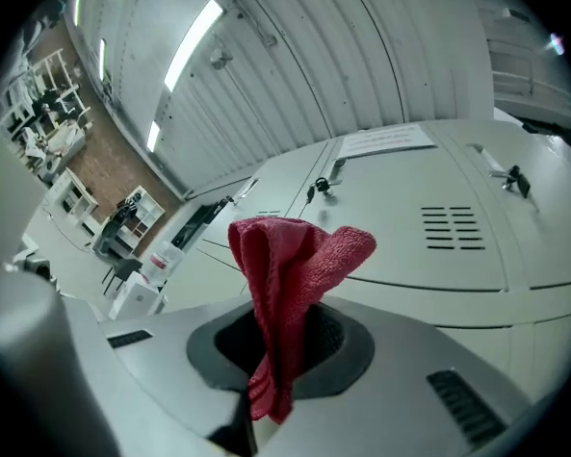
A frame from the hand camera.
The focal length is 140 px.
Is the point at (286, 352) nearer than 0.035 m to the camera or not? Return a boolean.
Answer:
false
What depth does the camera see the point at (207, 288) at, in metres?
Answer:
About 0.233 m.
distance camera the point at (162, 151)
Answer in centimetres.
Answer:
Close to 293.9 cm.
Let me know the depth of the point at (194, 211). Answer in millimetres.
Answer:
I'd estimate 3589 mm.
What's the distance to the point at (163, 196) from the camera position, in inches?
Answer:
It's about 138.0 in away.
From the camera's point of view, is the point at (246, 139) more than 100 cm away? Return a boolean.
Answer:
true
